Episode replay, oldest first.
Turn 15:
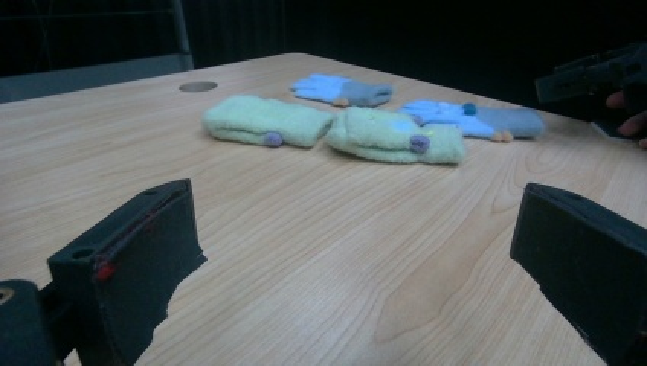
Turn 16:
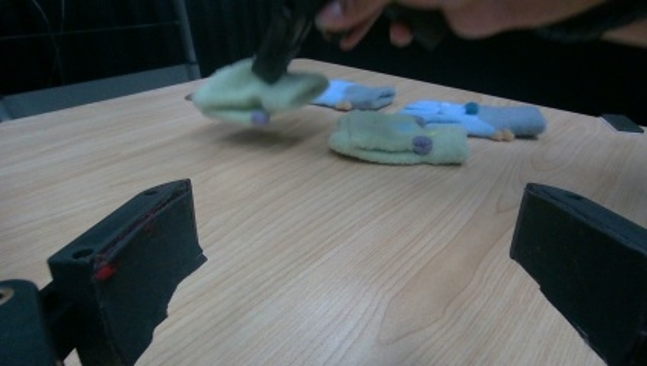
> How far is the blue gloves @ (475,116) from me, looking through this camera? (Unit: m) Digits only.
0.332
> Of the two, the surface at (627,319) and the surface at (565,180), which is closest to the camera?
surface at (627,319)
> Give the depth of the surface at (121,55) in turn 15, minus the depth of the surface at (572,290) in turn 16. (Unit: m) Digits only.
1.306
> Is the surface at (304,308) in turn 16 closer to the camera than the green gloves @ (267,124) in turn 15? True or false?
true
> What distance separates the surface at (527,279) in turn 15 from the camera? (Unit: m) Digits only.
0.171
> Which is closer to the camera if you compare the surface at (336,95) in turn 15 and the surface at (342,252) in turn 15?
surface at (342,252) in turn 15
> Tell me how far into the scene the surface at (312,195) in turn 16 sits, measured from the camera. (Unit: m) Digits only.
0.238
